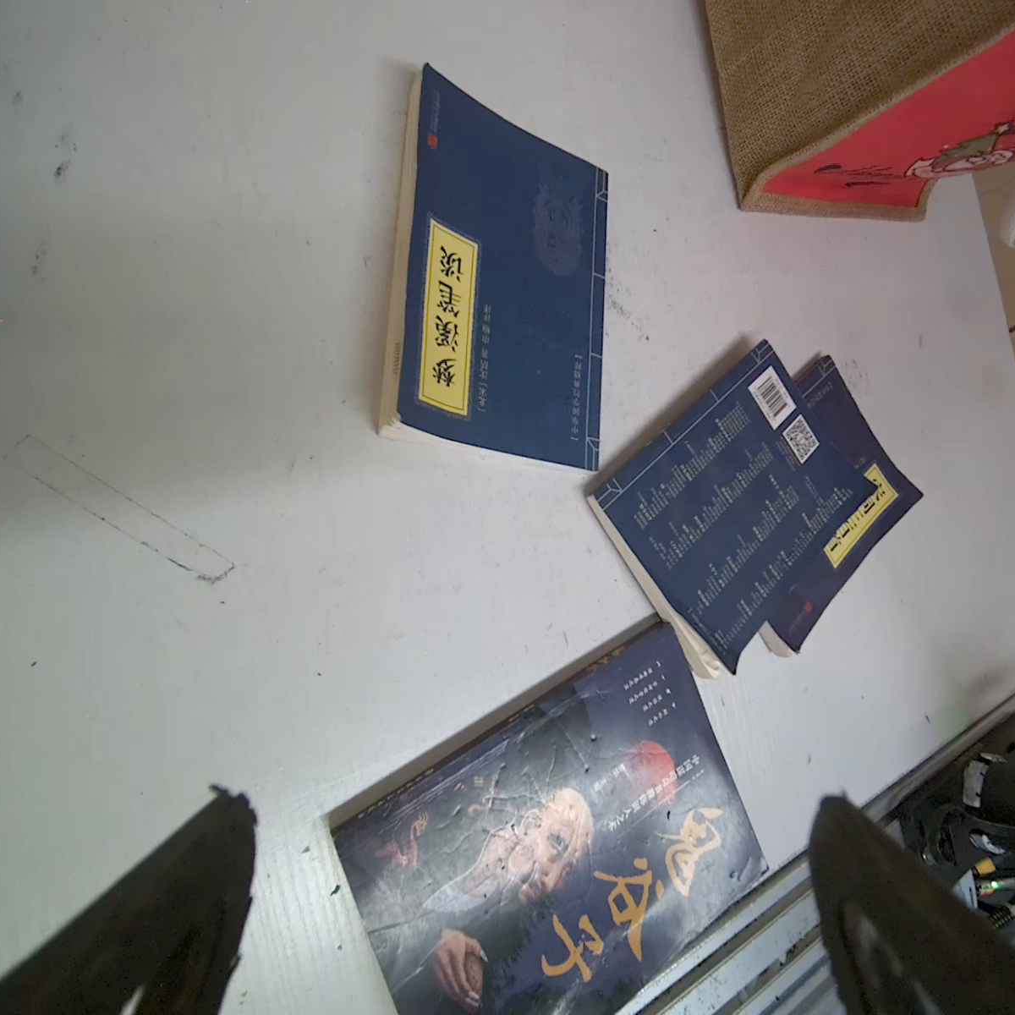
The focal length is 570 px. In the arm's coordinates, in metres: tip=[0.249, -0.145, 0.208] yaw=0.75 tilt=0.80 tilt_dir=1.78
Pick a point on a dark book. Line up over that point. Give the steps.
Dark book: at (538, 872)
Where the gripper would land: (338, 696)
Gap right in the image: about 0.100 m
Gap up in the image: about -0.083 m
Image right, in the arm's axes = (cos(yaw), sin(yaw)) = (cos(0.75), sin(0.75)) = (0.732, 0.682)
Image up, in the arm's axes = (-sin(yaw), cos(yaw)) = (-0.682, 0.732)
Move = gap right * image right + gap up * image up = 0.100 * (0.732, 0.682) + (-0.083) * (-0.682, 0.732) = (0.130, 0.007) m
Target = tip + move = (0.249, -0.145) + (0.130, 0.007) = (0.379, -0.138) m
Length of the move = sqrt(0.130^2 + 0.007^2) = 0.130 m
Lined up before the move (within 0.02 m)? 0.130 >= 0.02, so no
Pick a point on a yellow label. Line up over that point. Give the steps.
Yellow label: at (453, 251)
Where the gripper would land: (338, 696)
Gap right in the image: about 0.041 m
Gap up in the image: about 0.214 m
Image right, in the arm's axes = (cos(yaw), sin(yaw)) = (cos(0.75), sin(0.75)) = (0.732, 0.682)
Image up, in the arm's axes = (-sin(yaw), cos(yaw)) = (-0.682, 0.732)
Move = gap right * image right + gap up * image up = 0.041 * (0.732, 0.682) + 0.214 * (-0.682, 0.732) = (-0.116, 0.185) m
Target = tip + move = (0.249, -0.145) + (-0.116, 0.185) = (0.133, 0.040) m
Length of the move = sqrt((-0.116)^2 + 0.185^2) = 0.218 m
Lined up before the move (within 0.02 m)? 0.218 >= 0.02, so no
